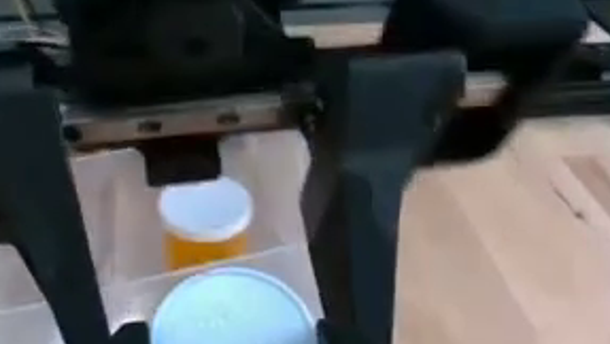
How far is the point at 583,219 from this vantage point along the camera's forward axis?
46.6cm

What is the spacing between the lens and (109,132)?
0.16 metres

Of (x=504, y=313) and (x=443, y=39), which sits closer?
(x=443, y=39)

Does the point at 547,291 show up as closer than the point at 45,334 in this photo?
No

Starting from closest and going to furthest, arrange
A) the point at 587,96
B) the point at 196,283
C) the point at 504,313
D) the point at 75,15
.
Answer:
the point at 196,283
the point at 75,15
the point at 504,313
the point at 587,96

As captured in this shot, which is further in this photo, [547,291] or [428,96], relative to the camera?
[547,291]

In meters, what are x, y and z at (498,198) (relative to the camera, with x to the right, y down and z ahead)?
(0.122, 0.019, 0.477)

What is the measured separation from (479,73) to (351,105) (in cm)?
3.4

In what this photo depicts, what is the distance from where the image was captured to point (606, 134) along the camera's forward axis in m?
0.55

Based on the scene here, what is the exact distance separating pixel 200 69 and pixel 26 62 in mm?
41

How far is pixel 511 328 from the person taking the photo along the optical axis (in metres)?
0.38

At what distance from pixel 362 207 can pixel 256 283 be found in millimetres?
60

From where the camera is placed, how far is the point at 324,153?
0.17 meters

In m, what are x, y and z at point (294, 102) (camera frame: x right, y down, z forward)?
(-0.003, -0.017, 0.176)

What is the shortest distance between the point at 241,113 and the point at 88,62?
3.9cm

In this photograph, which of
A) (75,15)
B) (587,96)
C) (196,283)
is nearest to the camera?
(196,283)

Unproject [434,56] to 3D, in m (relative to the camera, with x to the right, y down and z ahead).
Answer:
(0.029, -0.026, 0.171)

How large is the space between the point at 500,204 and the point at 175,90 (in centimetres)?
34.6

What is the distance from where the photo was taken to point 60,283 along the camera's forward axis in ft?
0.46

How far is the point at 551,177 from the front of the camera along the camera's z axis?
503 mm

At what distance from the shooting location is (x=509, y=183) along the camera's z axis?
492mm

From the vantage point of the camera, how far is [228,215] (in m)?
0.32
